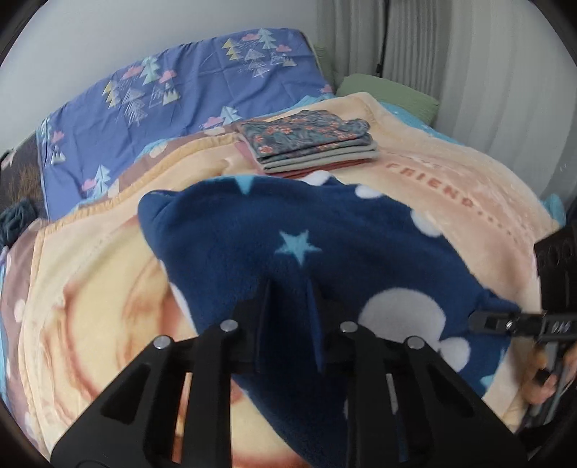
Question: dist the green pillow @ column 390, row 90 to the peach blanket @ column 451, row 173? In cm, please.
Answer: Approximately 77.3 cm.

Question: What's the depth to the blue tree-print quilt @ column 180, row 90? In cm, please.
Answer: Estimated at 73.1 cm.

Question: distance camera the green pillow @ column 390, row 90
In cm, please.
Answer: About 83.8 cm from the camera.

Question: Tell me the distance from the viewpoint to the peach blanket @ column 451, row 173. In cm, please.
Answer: Its depth is about 33.8 cm.

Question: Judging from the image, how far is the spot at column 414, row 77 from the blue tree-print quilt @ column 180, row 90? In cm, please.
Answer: My estimate is 111.4 cm.

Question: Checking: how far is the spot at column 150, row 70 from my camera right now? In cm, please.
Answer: Roughly 63.0 cm from the viewpoint.

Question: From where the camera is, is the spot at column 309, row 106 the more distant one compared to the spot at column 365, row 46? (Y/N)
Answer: N

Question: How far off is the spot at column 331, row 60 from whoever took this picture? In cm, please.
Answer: About 110.1 cm.

